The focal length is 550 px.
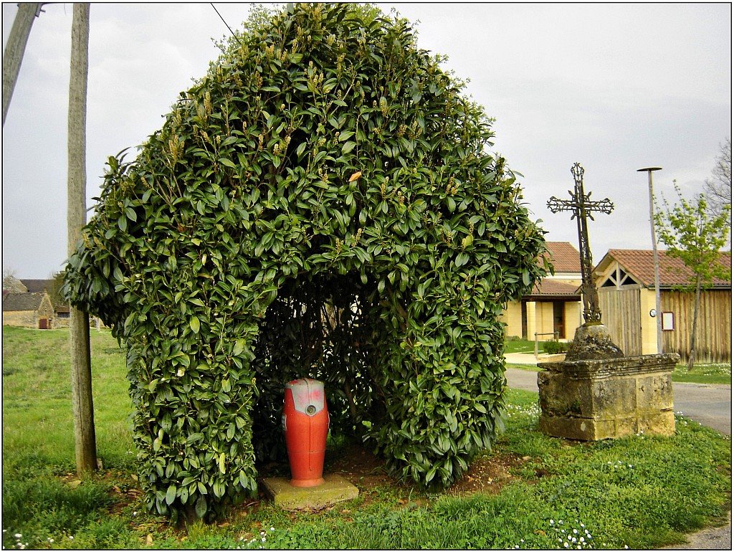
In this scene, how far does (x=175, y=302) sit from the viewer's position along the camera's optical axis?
4449mm

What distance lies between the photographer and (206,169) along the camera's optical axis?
15.2 feet

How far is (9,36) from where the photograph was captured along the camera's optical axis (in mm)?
5180

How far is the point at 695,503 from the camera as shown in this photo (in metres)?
4.95

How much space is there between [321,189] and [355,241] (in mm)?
547

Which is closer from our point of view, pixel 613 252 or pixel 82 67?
pixel 82 67

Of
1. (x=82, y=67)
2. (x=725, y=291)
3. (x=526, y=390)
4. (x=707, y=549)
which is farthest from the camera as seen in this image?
(x=725, y=291)

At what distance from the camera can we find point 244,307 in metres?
4.64

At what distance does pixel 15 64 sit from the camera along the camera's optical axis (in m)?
5.20

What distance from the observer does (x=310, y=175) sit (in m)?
4.80

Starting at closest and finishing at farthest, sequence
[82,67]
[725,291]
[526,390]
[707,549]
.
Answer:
[707,549]
[82,67]
[526,390]
[725,291]

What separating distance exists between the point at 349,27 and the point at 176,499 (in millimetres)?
4475

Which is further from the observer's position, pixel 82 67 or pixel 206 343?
pixel 82 67

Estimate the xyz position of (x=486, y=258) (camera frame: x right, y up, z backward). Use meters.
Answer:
(1.15, 0.17, -5.27)

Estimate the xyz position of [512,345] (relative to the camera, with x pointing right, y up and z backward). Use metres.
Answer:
(7.16, -3.40, -26.91)

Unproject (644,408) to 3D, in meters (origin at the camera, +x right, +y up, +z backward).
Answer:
(3.59, -1.72, -7.09)

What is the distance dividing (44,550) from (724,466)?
6.62m

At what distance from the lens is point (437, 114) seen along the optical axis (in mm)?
5395

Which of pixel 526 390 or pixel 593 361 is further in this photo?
pixel 526 390

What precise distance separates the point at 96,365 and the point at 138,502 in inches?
307

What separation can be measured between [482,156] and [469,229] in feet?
2.60

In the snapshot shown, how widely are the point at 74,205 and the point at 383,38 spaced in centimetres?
388

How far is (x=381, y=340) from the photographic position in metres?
5.71
